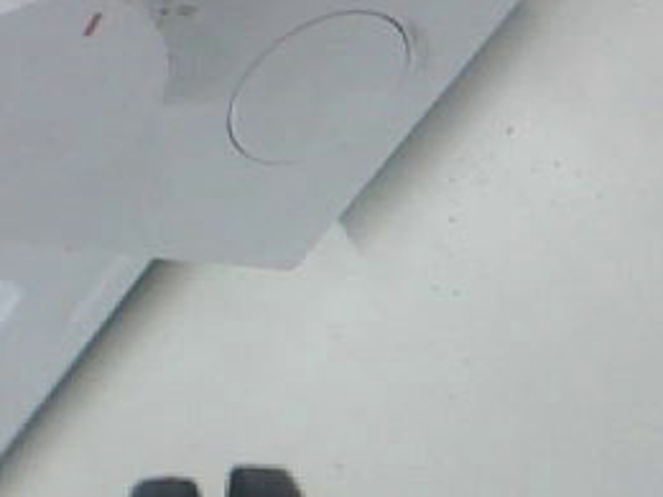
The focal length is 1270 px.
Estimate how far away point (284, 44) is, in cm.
21.1
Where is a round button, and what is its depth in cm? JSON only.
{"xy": [322, 87], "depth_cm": 22.3}
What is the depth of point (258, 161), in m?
0.233
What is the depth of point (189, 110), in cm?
21.4
